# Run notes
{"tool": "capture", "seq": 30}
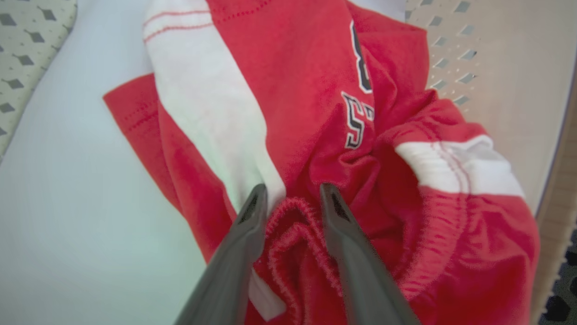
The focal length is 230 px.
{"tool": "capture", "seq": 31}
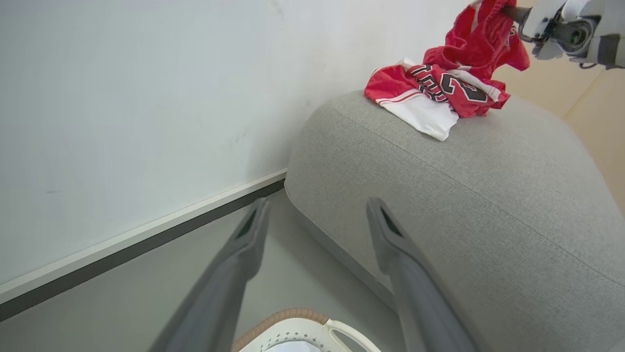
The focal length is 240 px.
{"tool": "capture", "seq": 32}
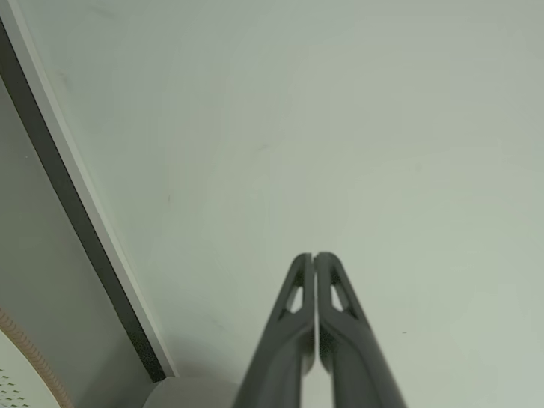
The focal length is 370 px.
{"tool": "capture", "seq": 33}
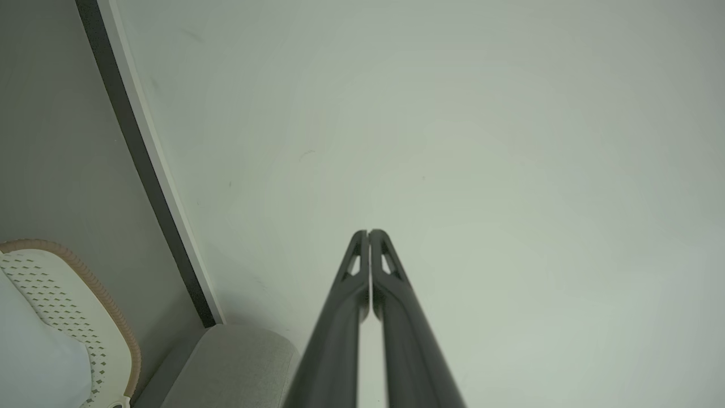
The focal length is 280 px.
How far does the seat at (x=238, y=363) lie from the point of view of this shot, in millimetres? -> 599 millimeters
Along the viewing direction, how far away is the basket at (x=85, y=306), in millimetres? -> 363 millimeters
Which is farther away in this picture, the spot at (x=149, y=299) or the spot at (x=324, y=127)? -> the spot at (x=149, y=299)
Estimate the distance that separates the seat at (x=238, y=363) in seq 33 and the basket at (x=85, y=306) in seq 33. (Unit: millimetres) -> 327 millimeters
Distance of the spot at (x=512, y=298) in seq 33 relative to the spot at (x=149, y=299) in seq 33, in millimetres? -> 911 millimeters
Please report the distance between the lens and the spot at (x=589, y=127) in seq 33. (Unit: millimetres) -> 511 millimeters
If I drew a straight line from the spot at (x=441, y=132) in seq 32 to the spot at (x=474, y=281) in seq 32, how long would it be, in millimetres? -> 294 millimeters
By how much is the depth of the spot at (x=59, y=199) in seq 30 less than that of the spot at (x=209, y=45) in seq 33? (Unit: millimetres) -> 355 millimeters
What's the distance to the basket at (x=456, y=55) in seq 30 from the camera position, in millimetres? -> 127 millimeters
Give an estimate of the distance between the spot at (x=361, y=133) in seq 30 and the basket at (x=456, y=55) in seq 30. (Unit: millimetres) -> 79 millimeters
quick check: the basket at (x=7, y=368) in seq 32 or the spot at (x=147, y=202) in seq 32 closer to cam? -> the basket at (x=7, y=368) in seq 32
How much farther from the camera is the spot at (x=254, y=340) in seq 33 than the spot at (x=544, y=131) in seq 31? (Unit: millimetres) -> 185 millimeters
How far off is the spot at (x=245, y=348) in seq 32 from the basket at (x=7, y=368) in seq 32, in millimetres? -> 463 millimeters
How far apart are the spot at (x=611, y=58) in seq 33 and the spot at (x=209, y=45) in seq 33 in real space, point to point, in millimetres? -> 693 millimeters
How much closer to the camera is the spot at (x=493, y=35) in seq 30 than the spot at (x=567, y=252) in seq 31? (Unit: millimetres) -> 156 millimeters
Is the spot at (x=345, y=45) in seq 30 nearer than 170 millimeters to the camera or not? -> yes
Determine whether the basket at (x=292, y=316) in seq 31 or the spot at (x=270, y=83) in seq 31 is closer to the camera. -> the basket at (x=292, y=316) in seq 31
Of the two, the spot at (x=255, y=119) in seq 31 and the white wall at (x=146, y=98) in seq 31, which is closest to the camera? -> the white wall at (x=146, y=98) in seq 31
